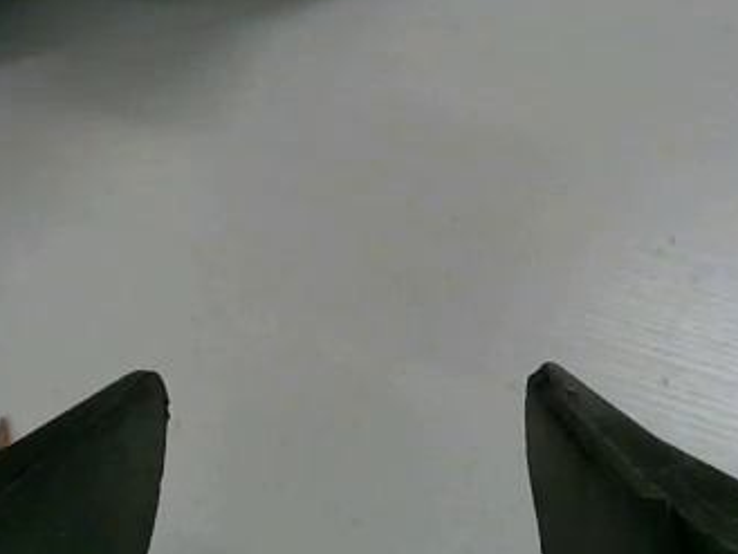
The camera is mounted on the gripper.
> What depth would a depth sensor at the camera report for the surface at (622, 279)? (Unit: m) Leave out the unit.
0.361
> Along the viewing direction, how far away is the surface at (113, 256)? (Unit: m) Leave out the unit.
0.418
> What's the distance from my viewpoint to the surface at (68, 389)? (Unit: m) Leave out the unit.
0.401
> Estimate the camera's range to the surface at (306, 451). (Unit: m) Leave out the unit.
0.369
